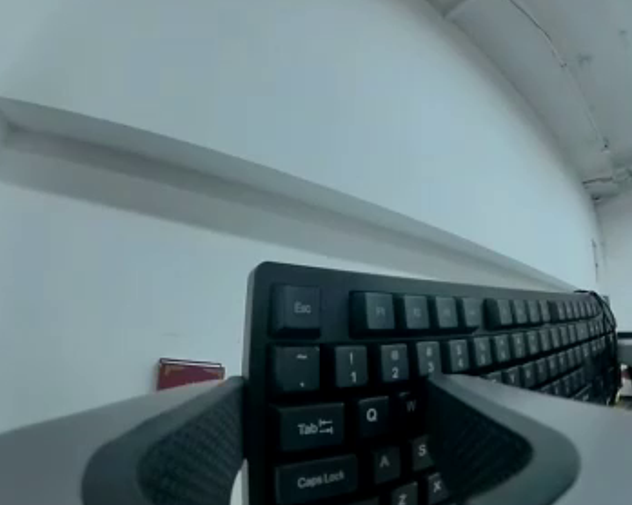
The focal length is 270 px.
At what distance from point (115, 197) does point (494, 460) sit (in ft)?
2.54

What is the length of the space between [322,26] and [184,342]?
1.03 metres

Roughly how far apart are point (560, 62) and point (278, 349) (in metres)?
2.47

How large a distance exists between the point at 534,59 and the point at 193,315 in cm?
242.8

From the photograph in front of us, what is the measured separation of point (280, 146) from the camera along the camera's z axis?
627mm

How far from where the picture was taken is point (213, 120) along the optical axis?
55.9cm

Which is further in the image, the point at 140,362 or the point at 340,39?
the point at 340,39

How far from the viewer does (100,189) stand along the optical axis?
0.56 meters

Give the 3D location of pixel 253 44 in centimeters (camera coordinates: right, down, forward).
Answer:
(-17.7, -56.1, 62.4)

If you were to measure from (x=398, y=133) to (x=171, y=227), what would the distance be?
0.73 m

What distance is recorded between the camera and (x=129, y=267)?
0.58 m

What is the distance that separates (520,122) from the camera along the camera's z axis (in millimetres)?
1431

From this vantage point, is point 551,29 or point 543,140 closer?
point 551,29

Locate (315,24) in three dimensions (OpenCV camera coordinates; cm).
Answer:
(-1.2, -74.3, 73.2)

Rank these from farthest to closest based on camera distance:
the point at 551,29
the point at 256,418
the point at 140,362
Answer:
1. the point at 551,29
2. the point at 140,362
3. the point at 256,418

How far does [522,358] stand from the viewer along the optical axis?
0.12 metres

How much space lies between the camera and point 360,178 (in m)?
0.72

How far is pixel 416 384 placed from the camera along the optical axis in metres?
0.11

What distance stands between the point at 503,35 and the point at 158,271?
2213 mm

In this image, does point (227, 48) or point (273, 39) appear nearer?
point (227, 48)

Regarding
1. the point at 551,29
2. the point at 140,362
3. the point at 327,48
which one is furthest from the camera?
the point at 551,29

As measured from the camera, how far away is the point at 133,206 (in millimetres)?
599

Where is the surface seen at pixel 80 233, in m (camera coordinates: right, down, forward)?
(-0.553, -0.040, 0.537)
